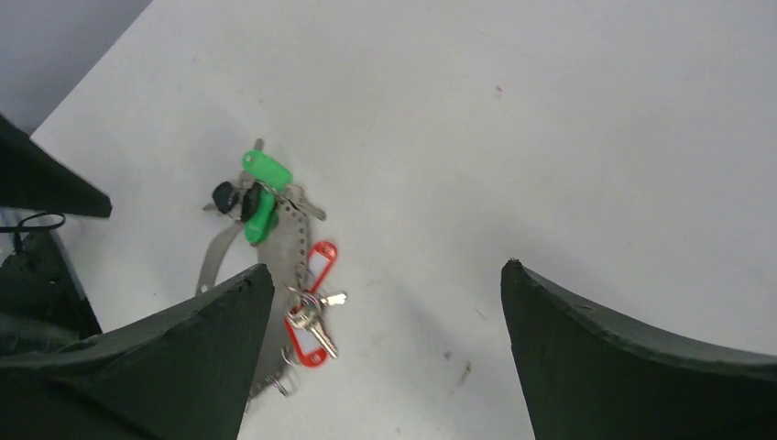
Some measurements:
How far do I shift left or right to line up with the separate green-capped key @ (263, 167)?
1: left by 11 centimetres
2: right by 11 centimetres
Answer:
1
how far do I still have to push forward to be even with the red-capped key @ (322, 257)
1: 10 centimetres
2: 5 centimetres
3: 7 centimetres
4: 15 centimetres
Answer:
1
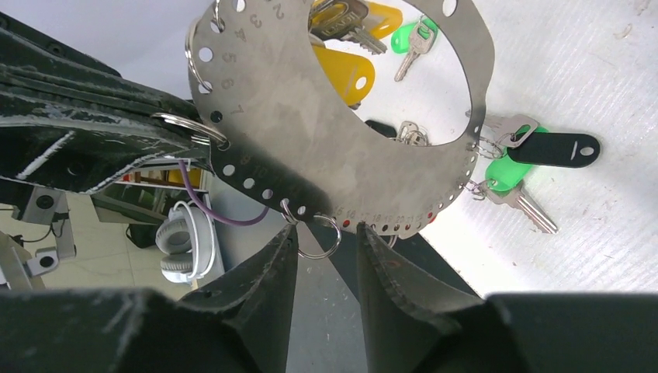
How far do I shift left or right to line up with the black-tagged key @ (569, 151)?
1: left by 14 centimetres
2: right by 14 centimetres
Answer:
2
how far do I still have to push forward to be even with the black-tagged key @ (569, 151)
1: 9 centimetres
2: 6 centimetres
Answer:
2
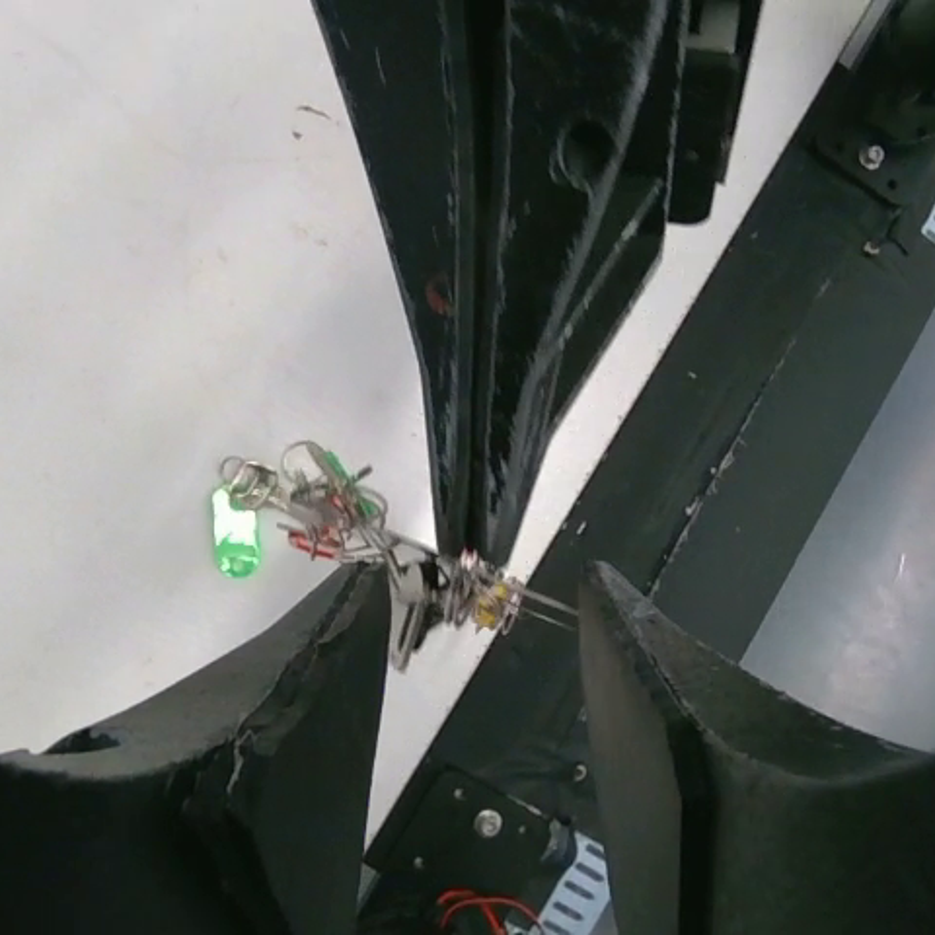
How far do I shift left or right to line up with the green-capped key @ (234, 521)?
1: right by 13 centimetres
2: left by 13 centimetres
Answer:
2
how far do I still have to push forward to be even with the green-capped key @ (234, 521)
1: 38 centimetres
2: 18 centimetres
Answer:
2
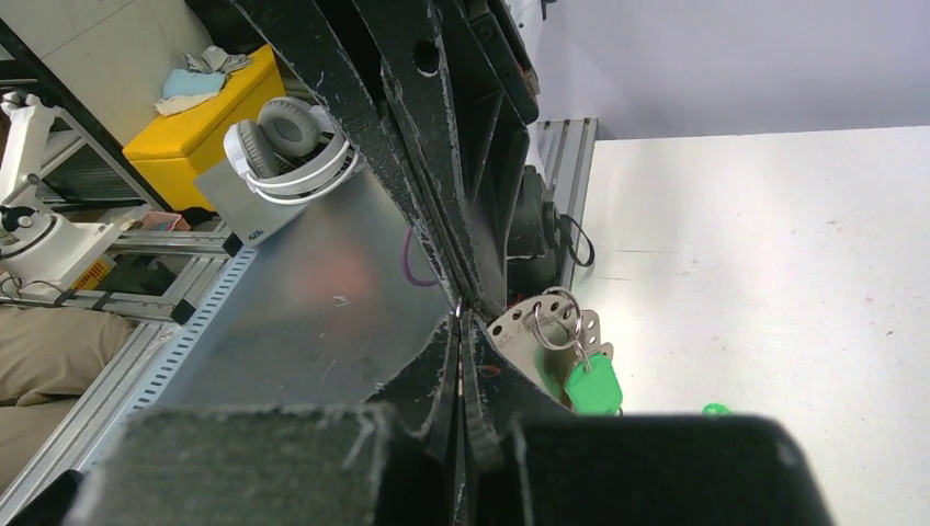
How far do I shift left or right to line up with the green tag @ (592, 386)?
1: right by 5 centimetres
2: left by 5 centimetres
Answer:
1
